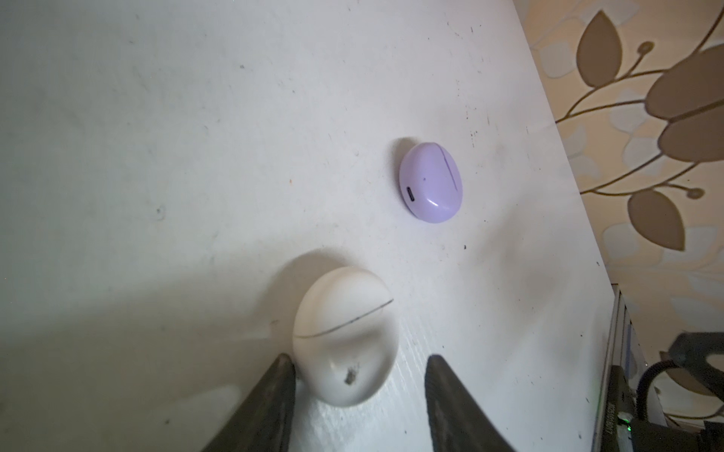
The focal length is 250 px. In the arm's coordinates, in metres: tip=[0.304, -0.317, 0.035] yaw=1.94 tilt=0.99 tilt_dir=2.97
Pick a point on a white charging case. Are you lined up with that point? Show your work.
White charging case: pixel (344, 336)
Going straight down, the gripper lands at: (359, 371)
Offset right in the image ≈ -0.009 m
Offset up in the image ≈ 0.011 m
Image right, in the arm's axes = (cos(yaw), sin(yaw)) = (cos(1.94), sin(1.94)) = (-0.361, 0.933)
Image up, in the arm's axes = (-sin(yaw), cos(yaw)) = (-0.933, -0.361)
Move = offset right × image right + offset up × image up = -0.009 × (-0.361, 0.933) + 0.011 × (-0.933, -0.361) = (-0.007, -0.012) m
New position = tip + move = (0.304, -0.317) + (-0.007, -0.012) = (0.297, -0.329) m
Distance to move = √((-0.007)² + (-0.012)²) = 0.014 m
Lined up (within 0.02 m)? 0.014 < 0.02, so yes
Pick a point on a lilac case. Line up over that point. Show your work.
Lilac case: pixel (431, 182)
Going straight down, the gripper lands at: (359, 371)
Offset right in the image ≈ 0.050 m
Offset up in the image ≈ 0.087 m
Image right, in the arm's axes = (cos(yaw), sin(yaw)) = (cos(1.94), sin(1.94)) = (-0.361, 0.933)
Image up, in the arm's axes = (-sin(yaw), cos(yaw)) = (-0.933, -0.361)
Move = offset right × image right + offset up × image up = 0.050 × (-0.361, 0.933) + 0.087 × (-0.933, -0.361) = (-0.099, 0.015) m
New position = tip + move = (0.304, -0.317) + (-0.099, 0.015) = (0.205, -0.302) m
Distance to move = √((-0.099)² + 0.015²) = 0.100 m
Already lined up (within 0.02 m)? 0.100 ≥ 0.02, so no
